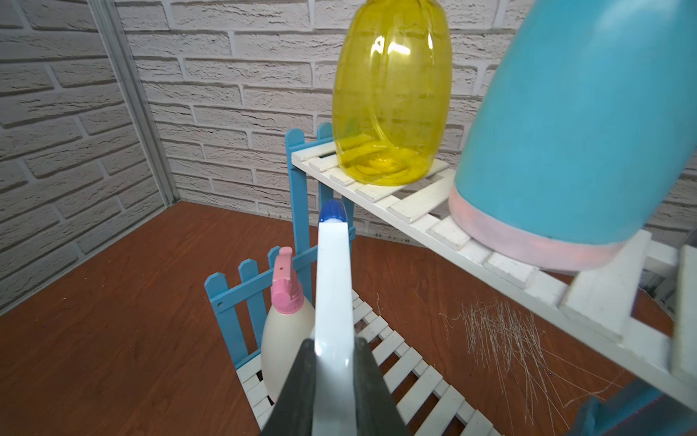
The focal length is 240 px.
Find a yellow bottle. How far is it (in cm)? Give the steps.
Position in the image: (393, 82)
Edges: (334, 87), (450, 95)
Span in pixels = √((450 − 334)² + (95 − 87)²) = 116 px
True span ≈ 7.9 cm
Depth = focal length × true span / span in pixels = 240 × 7.9 / 116 = 16.3 cm
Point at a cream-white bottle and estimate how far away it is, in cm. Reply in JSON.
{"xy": [289, 324], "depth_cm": 25.9}
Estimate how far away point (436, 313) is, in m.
0.433
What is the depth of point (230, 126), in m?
0.608
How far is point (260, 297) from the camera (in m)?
0.310
